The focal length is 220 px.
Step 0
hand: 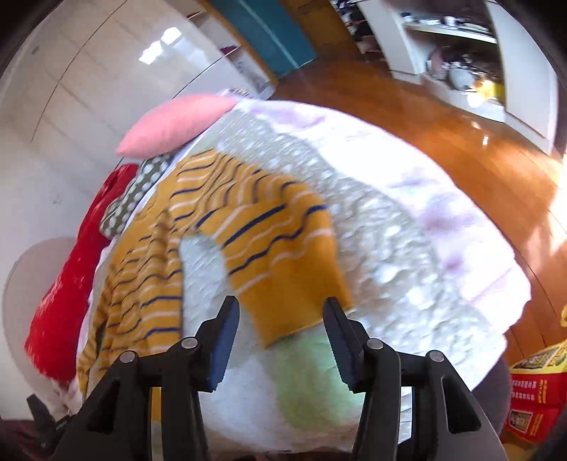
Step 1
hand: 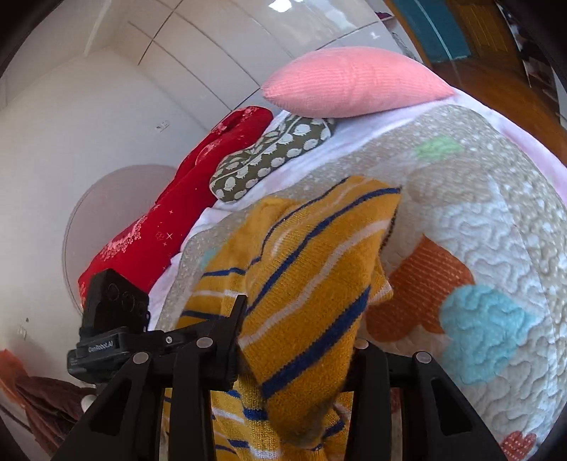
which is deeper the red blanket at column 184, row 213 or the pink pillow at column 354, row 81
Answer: The red blanket.
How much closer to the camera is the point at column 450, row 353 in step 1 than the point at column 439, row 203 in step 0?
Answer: 3 centimeters.
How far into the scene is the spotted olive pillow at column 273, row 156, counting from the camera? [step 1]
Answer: 55 centimeters.
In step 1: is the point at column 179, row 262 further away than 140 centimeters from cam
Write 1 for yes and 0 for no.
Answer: 0
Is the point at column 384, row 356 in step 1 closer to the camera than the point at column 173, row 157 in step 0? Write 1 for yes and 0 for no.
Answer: 1
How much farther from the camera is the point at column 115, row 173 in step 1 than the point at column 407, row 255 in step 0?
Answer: 118 centimeters.
